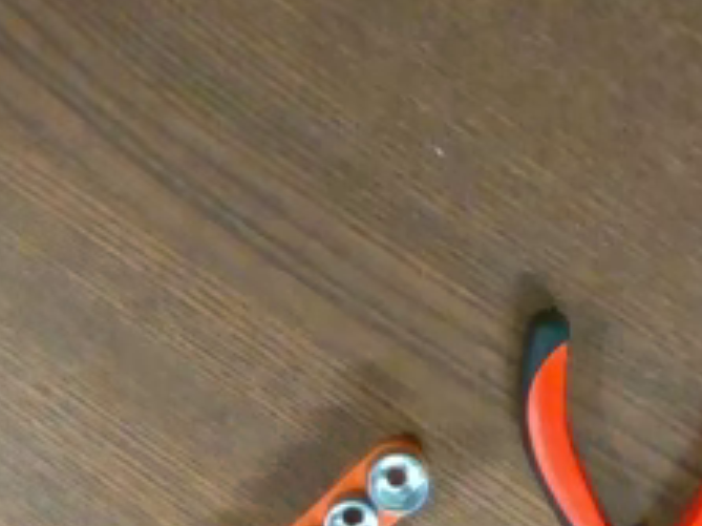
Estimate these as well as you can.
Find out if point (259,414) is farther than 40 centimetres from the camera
No
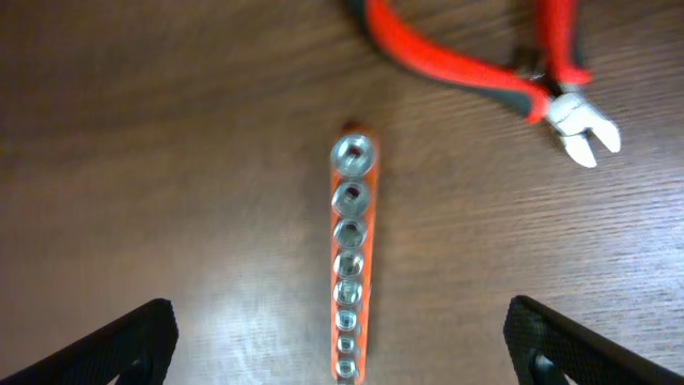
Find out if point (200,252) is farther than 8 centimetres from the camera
Yes
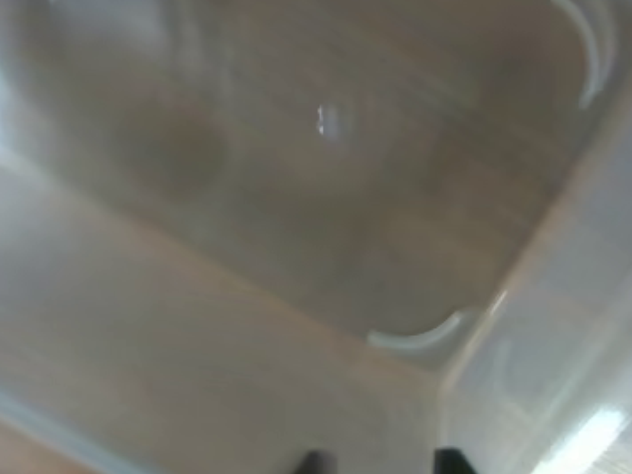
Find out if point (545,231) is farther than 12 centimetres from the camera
Yes
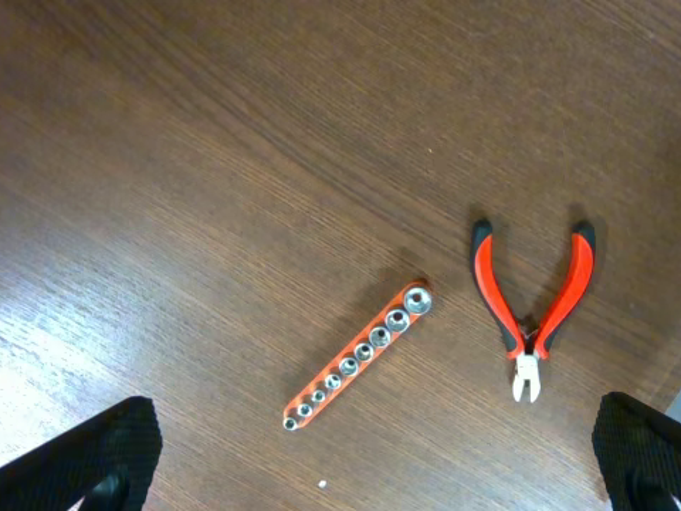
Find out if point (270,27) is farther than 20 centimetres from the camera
Yes
